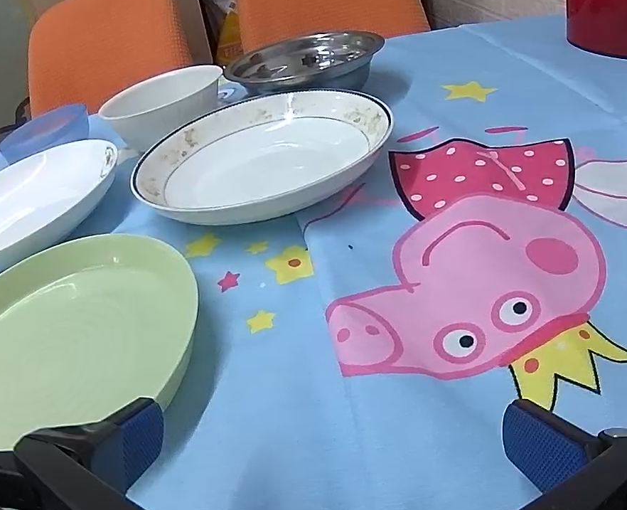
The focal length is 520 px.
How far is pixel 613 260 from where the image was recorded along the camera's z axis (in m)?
0.23

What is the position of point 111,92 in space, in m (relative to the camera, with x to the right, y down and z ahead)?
(-0.396, -0.318, 0.953)

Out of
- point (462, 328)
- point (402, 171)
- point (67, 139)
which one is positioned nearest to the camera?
point (462, 328)

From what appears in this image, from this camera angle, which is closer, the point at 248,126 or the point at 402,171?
the point at 402,171

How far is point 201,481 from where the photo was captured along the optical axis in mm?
177

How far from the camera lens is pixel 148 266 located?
27.9 cm

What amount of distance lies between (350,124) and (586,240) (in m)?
0.19

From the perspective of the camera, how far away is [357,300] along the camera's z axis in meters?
0.24

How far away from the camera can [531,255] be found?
0.24 meters

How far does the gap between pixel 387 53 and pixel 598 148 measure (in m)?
0.30

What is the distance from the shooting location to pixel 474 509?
145 mm

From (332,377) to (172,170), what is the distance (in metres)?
0.22

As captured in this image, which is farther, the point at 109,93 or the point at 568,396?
the point at 109,93

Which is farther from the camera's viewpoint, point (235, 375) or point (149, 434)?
point (235, 375)

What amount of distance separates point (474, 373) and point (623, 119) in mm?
265

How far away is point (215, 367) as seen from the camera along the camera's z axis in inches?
8.79

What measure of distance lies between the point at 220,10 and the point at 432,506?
4.341 ft

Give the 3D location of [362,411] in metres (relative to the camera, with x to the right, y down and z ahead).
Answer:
(0.017, 0.056, 0.186)

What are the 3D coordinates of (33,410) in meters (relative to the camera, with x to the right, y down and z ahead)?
(-0.133, 0.072, 0.218)

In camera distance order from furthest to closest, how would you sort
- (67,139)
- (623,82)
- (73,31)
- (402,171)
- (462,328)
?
(73,31) → (67,139) → (623,82) → (402,171) → (462,328)

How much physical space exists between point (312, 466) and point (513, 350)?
90 millimetres

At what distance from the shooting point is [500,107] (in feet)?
1.26

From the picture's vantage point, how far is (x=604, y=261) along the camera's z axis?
226mm
